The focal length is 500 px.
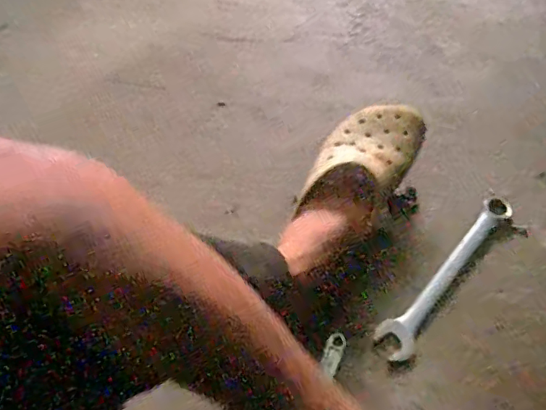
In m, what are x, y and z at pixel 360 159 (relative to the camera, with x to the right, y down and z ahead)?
(0.098, -0.051, 0.556)

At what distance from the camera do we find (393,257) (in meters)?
0.58

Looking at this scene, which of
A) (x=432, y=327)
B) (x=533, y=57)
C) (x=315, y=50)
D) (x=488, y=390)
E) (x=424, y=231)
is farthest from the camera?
(x=315, y=50)

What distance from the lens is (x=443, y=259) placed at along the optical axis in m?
0.60

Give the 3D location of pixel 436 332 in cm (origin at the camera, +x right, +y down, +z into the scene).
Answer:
(18.0, 14.0, 54.4)

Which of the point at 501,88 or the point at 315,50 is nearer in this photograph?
the point at 501,88

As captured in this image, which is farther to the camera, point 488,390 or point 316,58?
point 316,58

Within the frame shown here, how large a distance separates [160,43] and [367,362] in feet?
1.87

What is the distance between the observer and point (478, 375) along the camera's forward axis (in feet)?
1.67

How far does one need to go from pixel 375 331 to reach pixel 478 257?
0.16 meters

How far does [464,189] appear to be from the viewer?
0.75 meters

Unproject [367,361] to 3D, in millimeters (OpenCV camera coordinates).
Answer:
(102, 169, 535)

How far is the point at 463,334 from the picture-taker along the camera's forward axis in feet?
1.77

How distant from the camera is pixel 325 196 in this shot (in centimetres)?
55.6

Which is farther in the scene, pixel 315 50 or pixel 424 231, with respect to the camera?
pixel 315 50

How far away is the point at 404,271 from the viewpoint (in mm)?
578

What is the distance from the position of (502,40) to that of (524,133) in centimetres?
15.7

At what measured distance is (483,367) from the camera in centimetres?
51.4

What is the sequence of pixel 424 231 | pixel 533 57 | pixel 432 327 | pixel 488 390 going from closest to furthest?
pixel 488 390
pixel 432 327
pixel 424 231
pixel 533 57

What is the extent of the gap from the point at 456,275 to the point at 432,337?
0.09 m

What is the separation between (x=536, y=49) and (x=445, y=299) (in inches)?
16.68

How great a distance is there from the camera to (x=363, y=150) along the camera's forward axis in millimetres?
573

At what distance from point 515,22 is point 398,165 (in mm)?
375
